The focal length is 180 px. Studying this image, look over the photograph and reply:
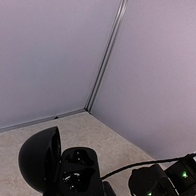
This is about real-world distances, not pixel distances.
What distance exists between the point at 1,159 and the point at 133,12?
876 millimetres

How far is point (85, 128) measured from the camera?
81.4cm

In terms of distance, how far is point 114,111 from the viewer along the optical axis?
963 millimetres

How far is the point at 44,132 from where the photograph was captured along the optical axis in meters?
0.085

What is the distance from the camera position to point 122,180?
57.5 centimetres

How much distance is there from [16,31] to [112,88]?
593 mm

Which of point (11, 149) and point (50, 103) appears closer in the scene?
point (11, 149)

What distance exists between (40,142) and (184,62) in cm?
79.1

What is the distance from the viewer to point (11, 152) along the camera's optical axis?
0.505m

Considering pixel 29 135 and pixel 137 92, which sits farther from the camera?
pixel 137 92

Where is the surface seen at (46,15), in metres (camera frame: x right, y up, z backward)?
(-0.173, 0.290, -0.549)

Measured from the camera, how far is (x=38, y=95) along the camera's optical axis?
70.4 centimetres

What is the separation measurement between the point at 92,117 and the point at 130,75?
0.298 meters

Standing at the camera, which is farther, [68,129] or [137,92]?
[137,92]

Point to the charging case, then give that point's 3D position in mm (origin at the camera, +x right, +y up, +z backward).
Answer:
[76,182], at (-10, -41, -78)

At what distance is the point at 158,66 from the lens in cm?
79.3

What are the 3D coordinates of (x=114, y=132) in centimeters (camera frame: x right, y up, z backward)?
(8.7, -17.2, -87.7)

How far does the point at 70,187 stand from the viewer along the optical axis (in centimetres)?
7.4
